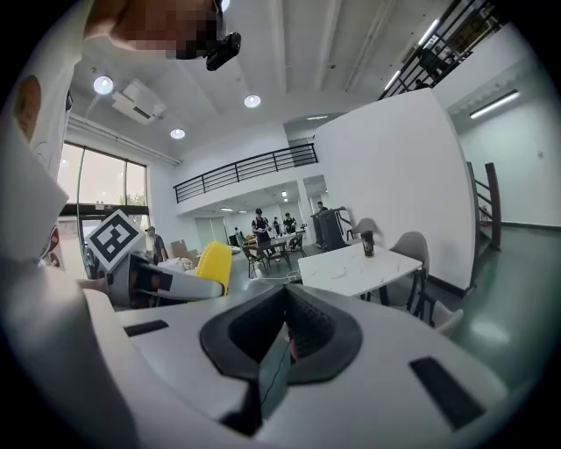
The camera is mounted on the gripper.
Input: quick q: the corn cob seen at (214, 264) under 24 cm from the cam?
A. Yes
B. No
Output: A.
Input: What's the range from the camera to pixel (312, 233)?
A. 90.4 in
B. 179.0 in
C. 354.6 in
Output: B.
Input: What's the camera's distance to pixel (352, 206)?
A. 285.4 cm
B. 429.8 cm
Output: A.
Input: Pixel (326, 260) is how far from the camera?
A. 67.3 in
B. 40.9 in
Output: B.
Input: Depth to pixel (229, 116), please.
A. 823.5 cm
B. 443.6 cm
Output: B.
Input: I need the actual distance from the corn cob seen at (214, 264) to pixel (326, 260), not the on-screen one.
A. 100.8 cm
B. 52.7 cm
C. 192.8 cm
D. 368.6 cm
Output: A.
